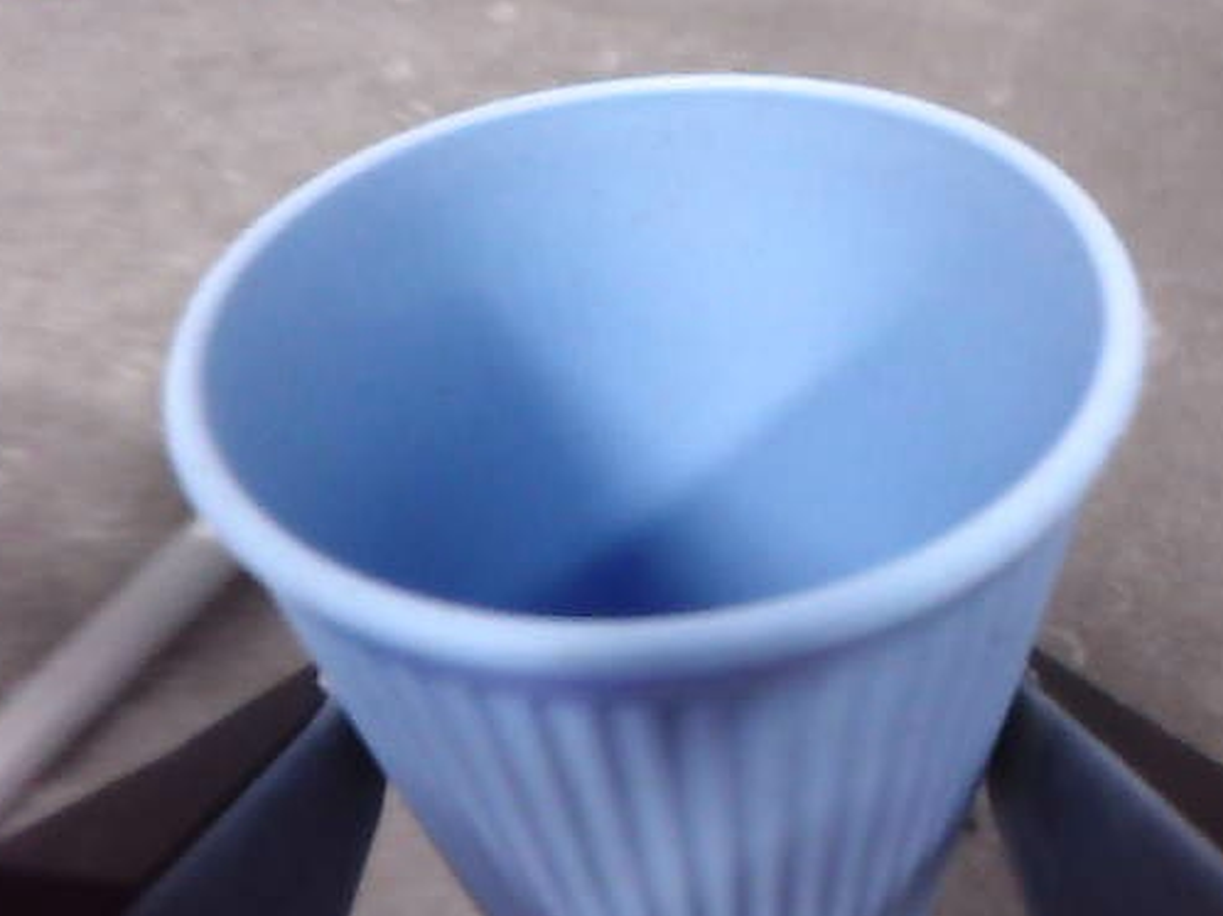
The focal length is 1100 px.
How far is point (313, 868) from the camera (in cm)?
10.4
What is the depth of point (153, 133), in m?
0.497
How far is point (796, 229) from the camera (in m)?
0.119
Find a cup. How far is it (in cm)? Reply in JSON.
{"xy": [652, 430], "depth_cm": 13.7}
